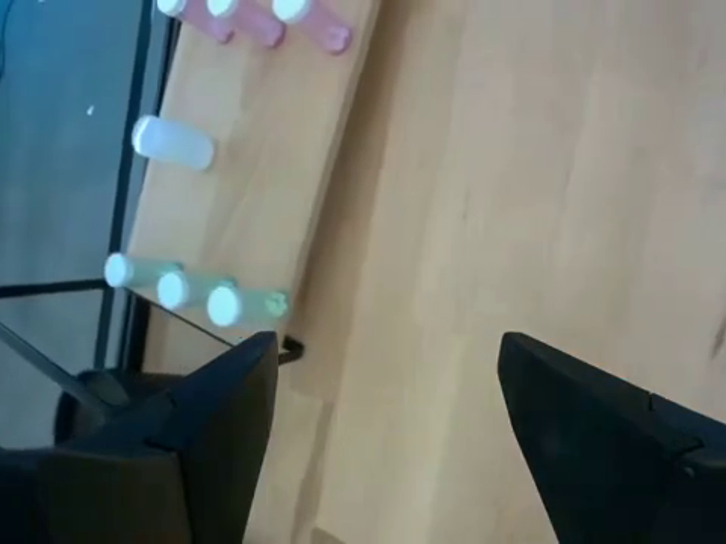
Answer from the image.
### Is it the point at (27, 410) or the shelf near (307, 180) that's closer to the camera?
the shelf near (307, 180)

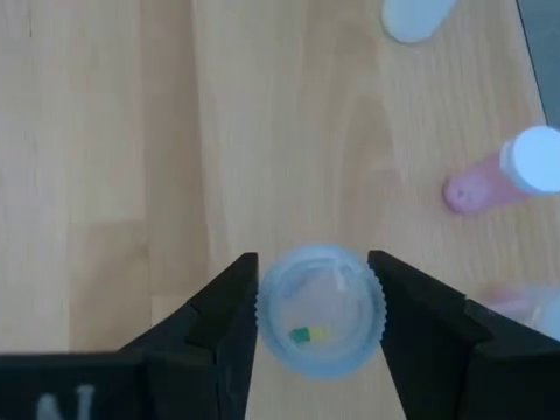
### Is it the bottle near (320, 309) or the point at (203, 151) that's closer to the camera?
the bottle near (320, 309)

